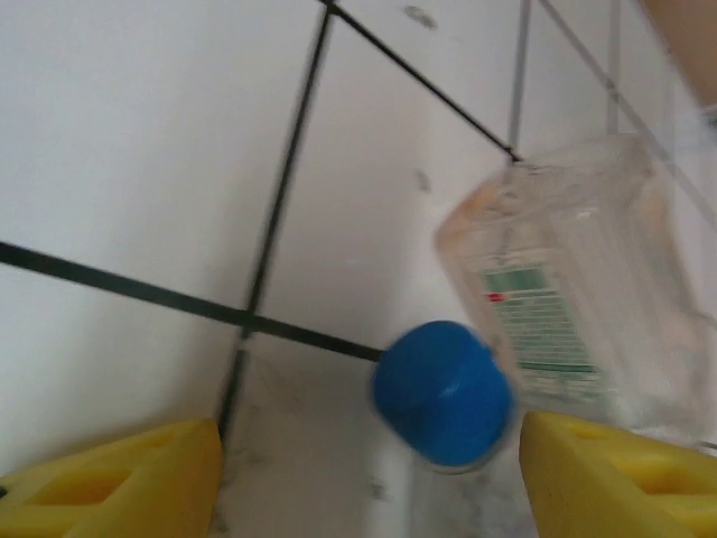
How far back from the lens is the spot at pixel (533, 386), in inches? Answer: Approx. 6.1 in
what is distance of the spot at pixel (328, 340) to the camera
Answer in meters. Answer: Approx. 0.122 m
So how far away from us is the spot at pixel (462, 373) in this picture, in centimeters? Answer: Approx. 9.5 cm
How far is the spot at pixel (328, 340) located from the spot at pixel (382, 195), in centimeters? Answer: Approx. 4.9 cm
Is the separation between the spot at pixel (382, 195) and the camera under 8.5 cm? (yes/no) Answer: No
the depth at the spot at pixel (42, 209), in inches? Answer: Approx. 3.3 in
